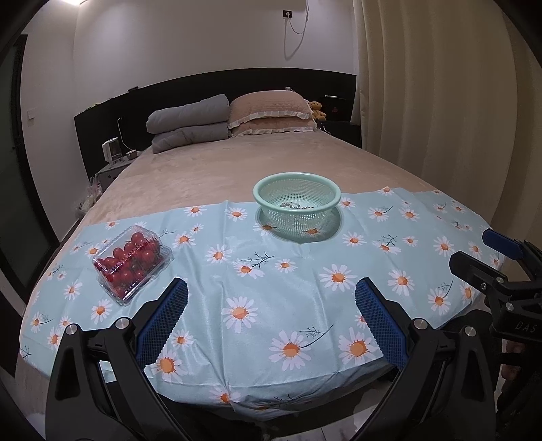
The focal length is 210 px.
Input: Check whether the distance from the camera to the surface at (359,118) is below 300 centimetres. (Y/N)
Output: Y
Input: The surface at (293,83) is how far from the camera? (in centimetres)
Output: ~166.3 centimetres
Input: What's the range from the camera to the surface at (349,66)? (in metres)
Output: ~1.671 metres
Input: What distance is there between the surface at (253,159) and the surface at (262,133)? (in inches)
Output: ~27.5 inches
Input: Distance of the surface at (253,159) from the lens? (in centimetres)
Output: ~92.2 centimetres
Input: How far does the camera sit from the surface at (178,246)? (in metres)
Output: ~0.439 metres
